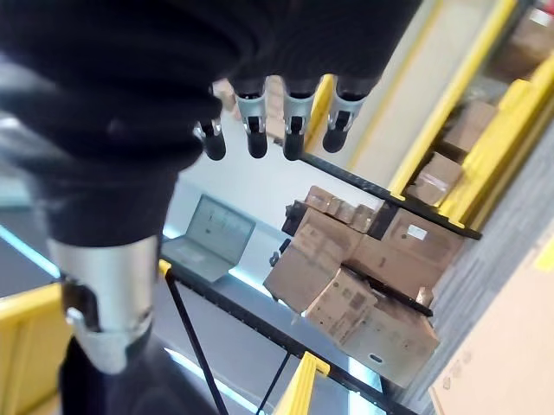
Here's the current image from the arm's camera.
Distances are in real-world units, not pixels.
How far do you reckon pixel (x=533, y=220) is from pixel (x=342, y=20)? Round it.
143 cm
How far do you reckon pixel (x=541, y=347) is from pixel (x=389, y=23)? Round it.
44 cm
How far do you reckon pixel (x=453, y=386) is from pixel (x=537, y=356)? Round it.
18 cm
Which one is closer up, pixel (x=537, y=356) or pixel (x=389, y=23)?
pixel (x=389, y=23)
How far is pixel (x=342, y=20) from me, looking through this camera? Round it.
9 cm
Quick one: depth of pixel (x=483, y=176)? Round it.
133 cm
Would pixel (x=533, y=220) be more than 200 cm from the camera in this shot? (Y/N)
N
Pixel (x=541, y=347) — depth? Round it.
32 cm
